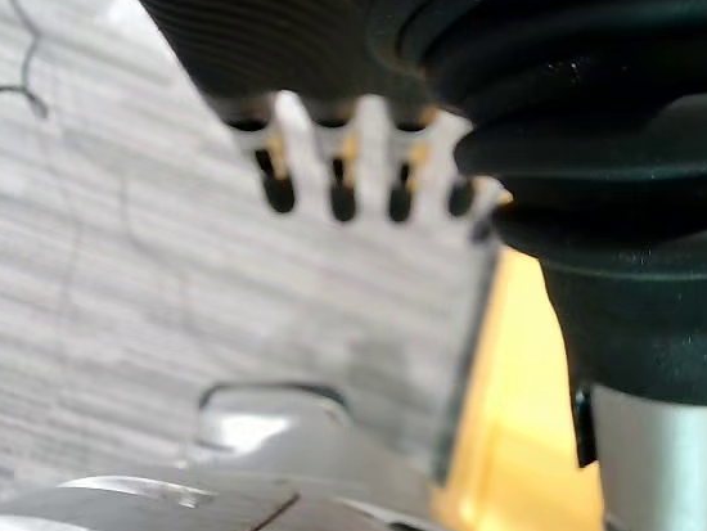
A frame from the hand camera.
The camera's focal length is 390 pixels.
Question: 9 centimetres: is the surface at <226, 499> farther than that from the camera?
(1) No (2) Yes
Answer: (2)

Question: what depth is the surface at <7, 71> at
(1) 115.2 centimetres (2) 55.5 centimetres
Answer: (2)

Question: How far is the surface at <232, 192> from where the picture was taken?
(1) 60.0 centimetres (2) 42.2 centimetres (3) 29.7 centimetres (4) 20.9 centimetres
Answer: (1)

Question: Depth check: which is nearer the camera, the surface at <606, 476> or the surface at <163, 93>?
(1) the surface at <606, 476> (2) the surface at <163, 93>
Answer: (1)

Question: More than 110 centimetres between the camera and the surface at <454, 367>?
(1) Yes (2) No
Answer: (2)

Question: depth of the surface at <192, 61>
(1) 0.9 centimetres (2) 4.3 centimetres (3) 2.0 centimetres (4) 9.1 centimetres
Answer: (4)

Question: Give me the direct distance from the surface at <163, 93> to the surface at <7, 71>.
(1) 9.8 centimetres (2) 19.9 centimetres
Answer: (2)

